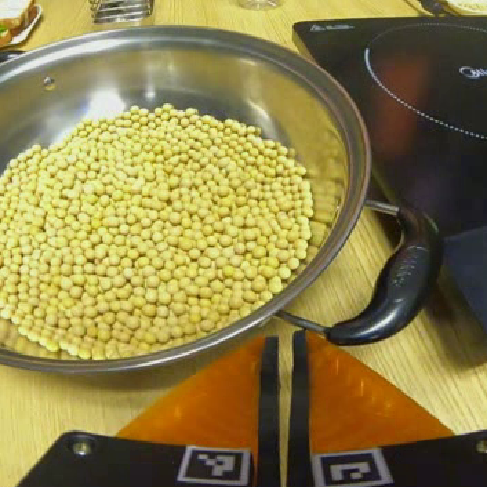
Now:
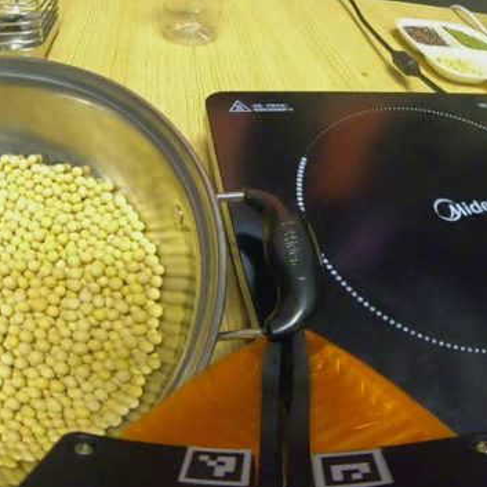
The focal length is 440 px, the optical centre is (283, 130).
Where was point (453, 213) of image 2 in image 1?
[474, 74]
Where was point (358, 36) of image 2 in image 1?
out of view
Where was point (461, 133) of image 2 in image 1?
[476, 36]
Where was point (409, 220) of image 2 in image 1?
[444, 76]
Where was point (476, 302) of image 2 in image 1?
out of view
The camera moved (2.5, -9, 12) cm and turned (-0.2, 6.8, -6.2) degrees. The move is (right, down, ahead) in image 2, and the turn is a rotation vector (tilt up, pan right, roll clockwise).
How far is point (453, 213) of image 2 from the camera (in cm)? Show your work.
In image 1: (474, 74)
Lens distortion: too large to triangulate
Depth by eye ≈ 22.7 cm
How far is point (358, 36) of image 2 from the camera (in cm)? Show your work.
In image 1: out of view, so can't triangulate
Depth by eye ≈ 57.5 cm
